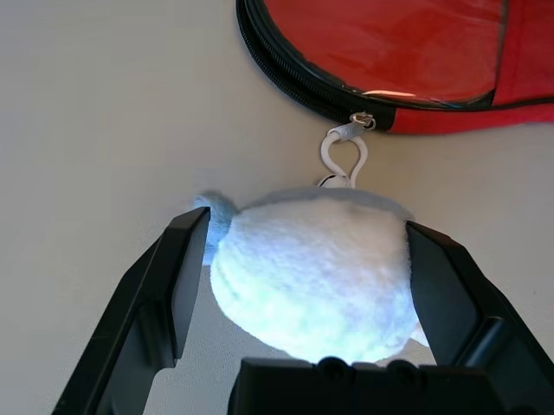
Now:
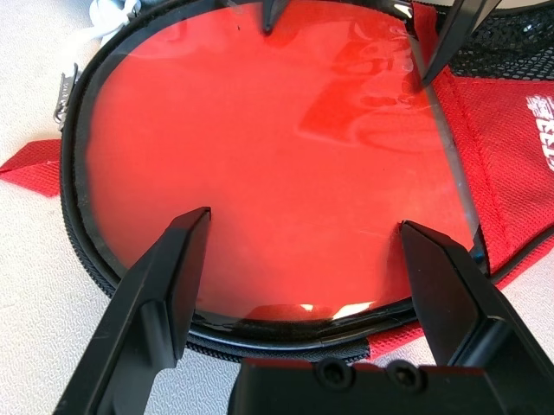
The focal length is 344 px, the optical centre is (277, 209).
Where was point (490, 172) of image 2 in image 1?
[524, 50]
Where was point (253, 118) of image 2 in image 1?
out of view
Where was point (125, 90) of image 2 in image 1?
out of view
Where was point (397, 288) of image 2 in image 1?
[425, 99]
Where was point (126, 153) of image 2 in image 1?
out of view
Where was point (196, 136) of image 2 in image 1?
out of view
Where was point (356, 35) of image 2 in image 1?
out of view
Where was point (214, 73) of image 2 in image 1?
out of view
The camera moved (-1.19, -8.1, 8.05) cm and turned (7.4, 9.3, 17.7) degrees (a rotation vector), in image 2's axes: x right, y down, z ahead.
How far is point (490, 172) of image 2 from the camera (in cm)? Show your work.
Match in image 1: (524, 50)
Lens distortion: small
With the camera's turn undone = (524, 50) rotated by (-7.4, -9.3, -17.7) degrees = (394, 61)
Shift in y = 61 - 172 = -111 px
Pixels from centre = 61 - 209 = -148 px
Depth = (focal length · move down - pixels from centre · move ahead) / shift = (344 · (-8.1) - (-148) · 8.05) / (-111) = (-2786.4 - (-1191.4)) / (-111) = -1595 / (-111) = 14.4 cm
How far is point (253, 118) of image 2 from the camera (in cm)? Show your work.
Match in image 1: out of view, so can't triangulate
Estimated depth ≈ 15.2 cm
